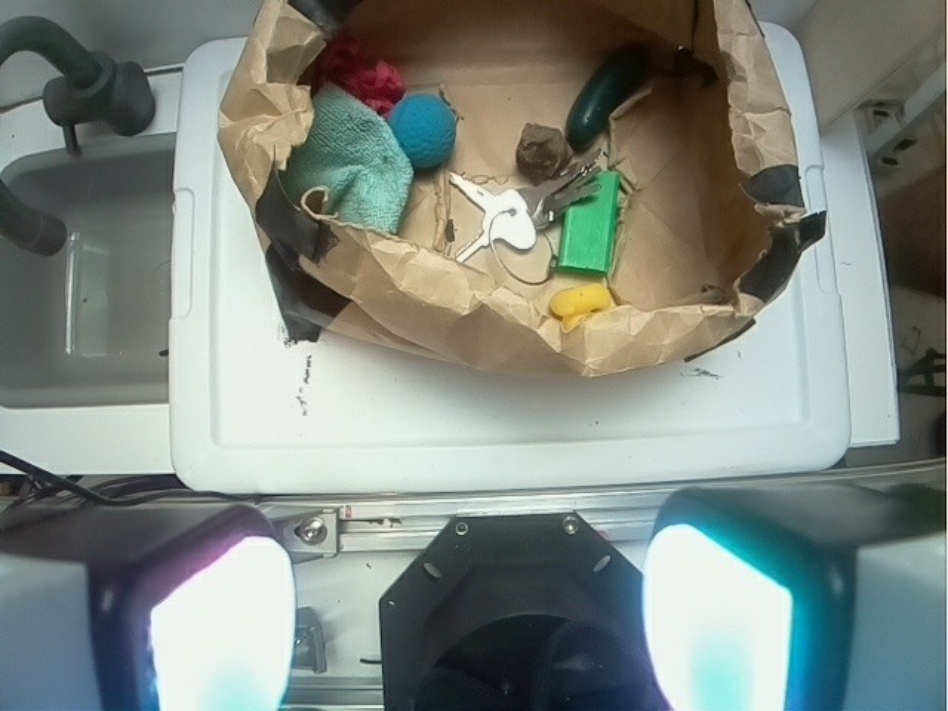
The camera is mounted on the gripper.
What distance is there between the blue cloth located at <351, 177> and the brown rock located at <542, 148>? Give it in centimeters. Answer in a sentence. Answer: The straight-line distance between the blue cloth located at <351, 177> and the brown rock located at <542, 148> is 10.9 cm.
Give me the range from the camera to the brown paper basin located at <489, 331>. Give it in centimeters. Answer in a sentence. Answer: The z-distance from the camera to the brown paper basin located at <489, 331> is 18.7 cm.
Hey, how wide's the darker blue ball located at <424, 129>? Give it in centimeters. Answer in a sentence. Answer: In reality, the darker blue ball located at <424, 129> is 3.6 cm wide.
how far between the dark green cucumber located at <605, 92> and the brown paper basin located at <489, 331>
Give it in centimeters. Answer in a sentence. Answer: Measured in 3D, the distance from the dark green cucumber located at <605, 92> to the brown paper basin located at <489, 331> is 19.1 cm.
